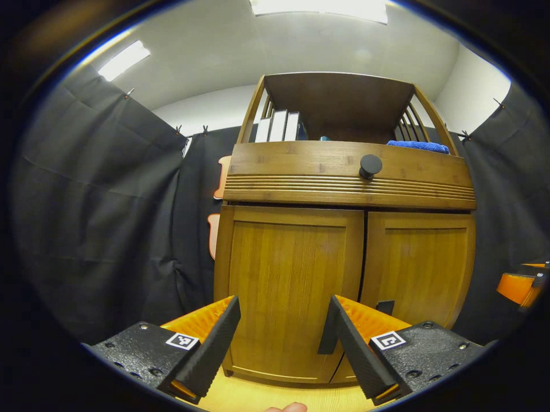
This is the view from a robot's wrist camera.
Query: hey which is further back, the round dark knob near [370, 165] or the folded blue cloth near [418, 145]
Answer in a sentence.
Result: In this photo, of the round dark knob near [370, 165] and the folded blue cloth near [418, 145], the more distant one is the folded blue cloth.
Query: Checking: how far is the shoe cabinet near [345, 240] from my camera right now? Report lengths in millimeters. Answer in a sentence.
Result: In this image, the depth of the shoe cabinet near [345, 240] is roughly 302 millimeters.
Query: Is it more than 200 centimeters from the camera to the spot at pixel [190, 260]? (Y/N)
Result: N
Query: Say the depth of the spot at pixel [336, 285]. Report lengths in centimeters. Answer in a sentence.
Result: The z-distance from the camera to the spot at pixel [336, 285] is 28.4 centimeters.
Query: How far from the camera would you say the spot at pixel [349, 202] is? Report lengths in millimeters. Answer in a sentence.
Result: From the viewpoint of this photo, the spot at pixel [349, 202] is 303 millimeters away.
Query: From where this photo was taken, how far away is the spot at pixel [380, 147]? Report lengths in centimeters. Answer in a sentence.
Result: In camera coordinates, the spot at pixel [380, 147] has a depth of 31.7 centimeters.
